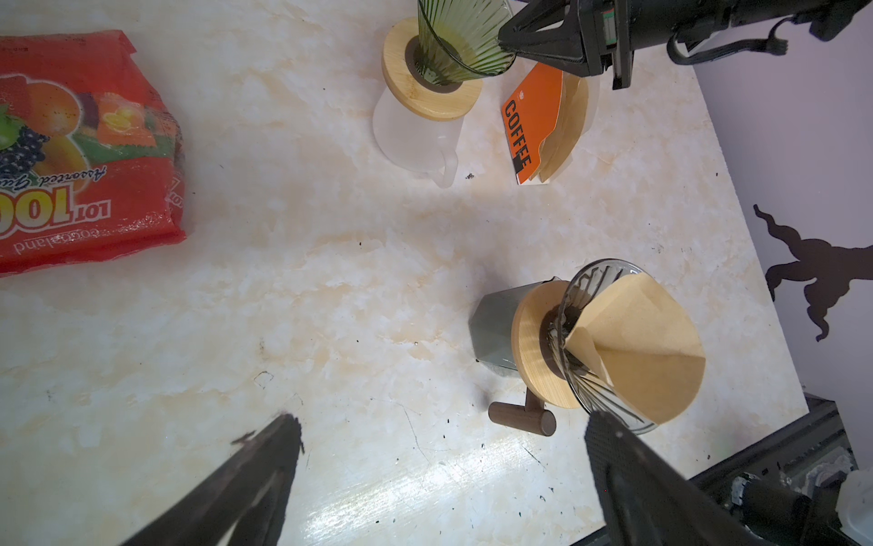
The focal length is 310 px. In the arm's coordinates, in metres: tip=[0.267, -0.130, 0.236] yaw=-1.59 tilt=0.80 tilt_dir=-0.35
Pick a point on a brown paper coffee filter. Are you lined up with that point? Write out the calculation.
Brown paper coffee filter: at (647, 359)
Where the gripper would land if lowered vertically: (368, 379)
Error right in the picture ≈ 0.194 m
Error up in the picture ≈ 0.017 m
Picture right, in the arm's axes = (cos(yaw), sin(yaw)) = (cos(-1.59), sin(-1.59)) = (-0.019, -1.000)
Picture up, in the arm's axes = (-sin(yaw), cos(yaw)) = (1.000, -0.019)
Move = error right × picture right + error up × picture up = 0.194 × (-0.019, -1.000) + 0.017 × (1.000, -0.019) = (0.013, -0.194) m
Goal = tip + move = (0.267, -0.130) + (0.013, -0.194) = (0.280, -0.324) m
Distance to move = √(0.013² + (-0.194)²) = 0.194 m
Lined up (within 0.02 m)? 0.194 ≥ 0.02, so no
